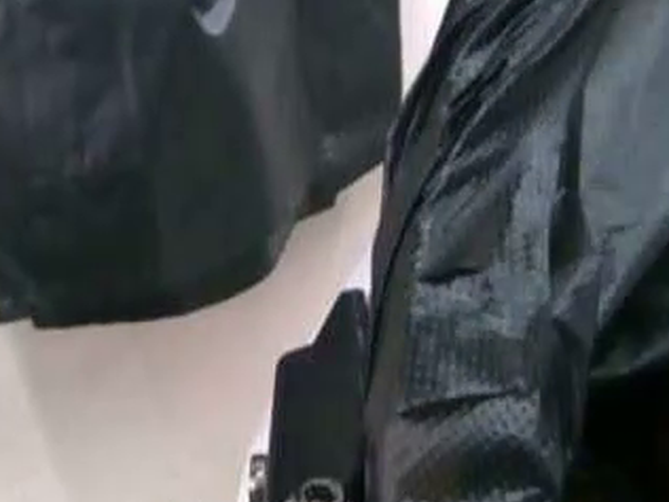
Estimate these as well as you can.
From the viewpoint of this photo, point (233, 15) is 12.4 in away.
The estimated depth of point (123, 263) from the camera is 12.6 in.
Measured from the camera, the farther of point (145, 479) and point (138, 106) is point (145, 479).
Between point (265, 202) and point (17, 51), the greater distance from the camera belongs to point (265, 202).
